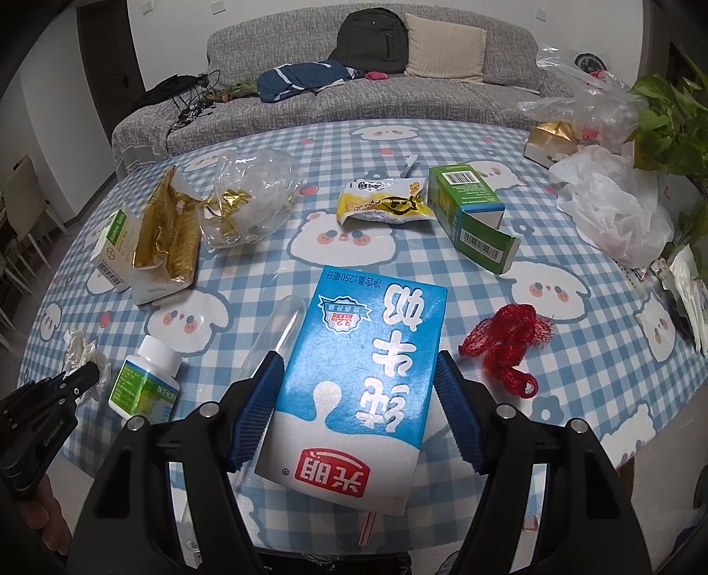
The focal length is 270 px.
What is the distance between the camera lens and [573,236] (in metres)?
0.255

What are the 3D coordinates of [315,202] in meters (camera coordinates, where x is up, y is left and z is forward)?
(0.097, 0.051, 0.297)

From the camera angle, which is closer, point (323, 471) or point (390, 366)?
point (323, 471)

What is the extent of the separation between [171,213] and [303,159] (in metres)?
0.208

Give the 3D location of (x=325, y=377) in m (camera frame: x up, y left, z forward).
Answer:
(-0.038, 0.015, 0.110)

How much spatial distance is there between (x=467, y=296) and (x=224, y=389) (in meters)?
0.205

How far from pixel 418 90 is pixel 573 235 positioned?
0.859m

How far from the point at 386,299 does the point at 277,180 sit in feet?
0.638

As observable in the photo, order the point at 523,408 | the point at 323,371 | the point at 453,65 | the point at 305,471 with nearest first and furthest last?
the point at 305,471 → the point at 323,371 → the point at 523,408 → the point at 453,65

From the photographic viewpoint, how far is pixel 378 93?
0.769m

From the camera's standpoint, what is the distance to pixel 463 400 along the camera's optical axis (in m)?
0.080

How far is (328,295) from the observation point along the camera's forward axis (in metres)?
0.130

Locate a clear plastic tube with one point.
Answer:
(275,345)

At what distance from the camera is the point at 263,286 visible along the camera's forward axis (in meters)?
0.229

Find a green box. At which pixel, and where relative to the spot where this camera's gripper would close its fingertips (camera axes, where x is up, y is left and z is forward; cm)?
(474, 212), offset (9.9, -9.3, 7.9)

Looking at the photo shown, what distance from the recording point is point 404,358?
4.46 inches

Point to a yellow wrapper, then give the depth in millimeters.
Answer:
(385, 204), 259 millimeters

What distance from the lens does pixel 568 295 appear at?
207mm

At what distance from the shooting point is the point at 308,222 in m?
0.277

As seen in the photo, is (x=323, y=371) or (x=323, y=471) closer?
(x=323, y=471)
